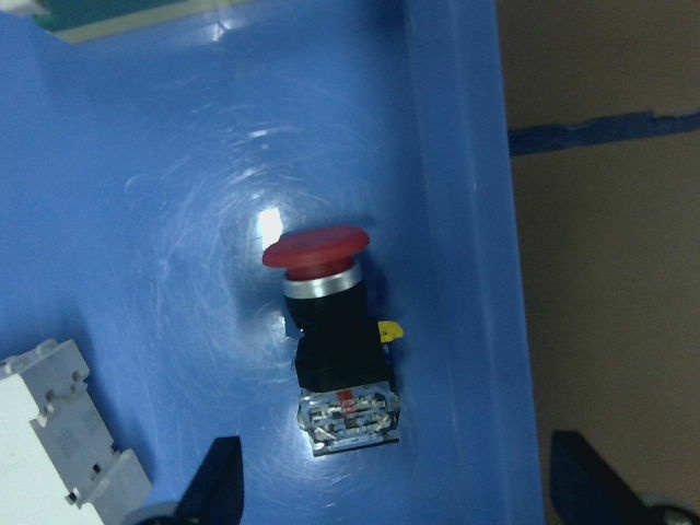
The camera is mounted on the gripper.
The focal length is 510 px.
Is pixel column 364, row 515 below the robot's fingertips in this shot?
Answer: yes
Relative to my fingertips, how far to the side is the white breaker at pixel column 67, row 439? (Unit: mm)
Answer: left by 120
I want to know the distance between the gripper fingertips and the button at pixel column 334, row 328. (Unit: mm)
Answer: 45
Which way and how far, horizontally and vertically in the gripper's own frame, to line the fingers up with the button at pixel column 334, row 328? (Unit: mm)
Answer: left by 19, up by 32
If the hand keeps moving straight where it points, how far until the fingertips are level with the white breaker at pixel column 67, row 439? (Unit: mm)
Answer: 27
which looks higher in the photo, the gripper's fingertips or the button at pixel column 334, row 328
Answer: the button at pixel column 334, row 328
